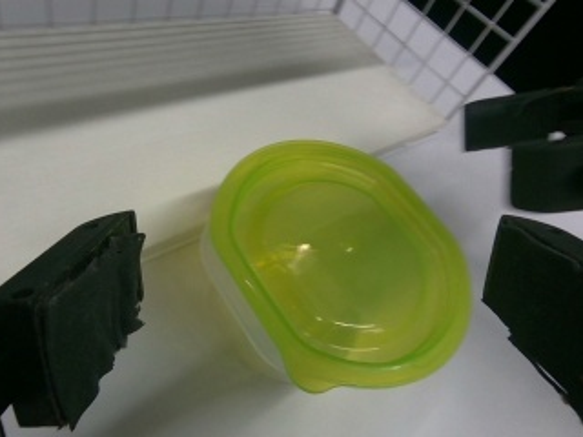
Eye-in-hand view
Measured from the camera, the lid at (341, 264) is 151 mm away.
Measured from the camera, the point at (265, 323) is 119 mm away.
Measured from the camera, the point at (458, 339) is 144 mm away.
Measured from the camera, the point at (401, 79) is 355 mm away.
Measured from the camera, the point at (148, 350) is 159 mm away.
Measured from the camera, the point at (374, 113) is 305 mm away.
